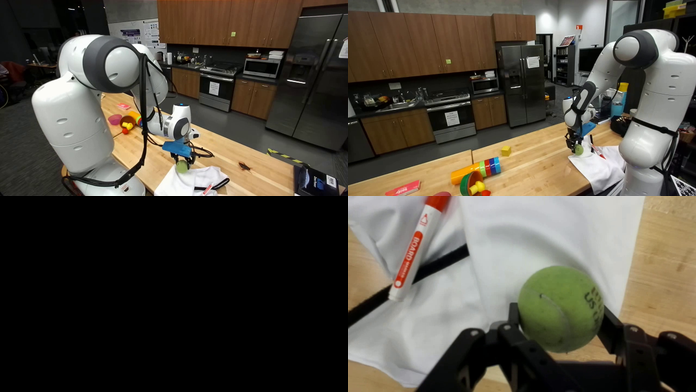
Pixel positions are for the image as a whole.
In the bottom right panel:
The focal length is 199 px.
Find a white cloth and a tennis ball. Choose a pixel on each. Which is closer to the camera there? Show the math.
White cloth: pixel (505, 275), depth ≈ 19.1 cm
Tennis ball: pixel (560, 307), depth ≈ 11.9 cm
Compare the depths: 11.9 < 19.1
Closer: tennis ball
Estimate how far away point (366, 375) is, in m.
0.26
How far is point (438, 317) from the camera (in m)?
0.22
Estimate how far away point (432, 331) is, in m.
0.22
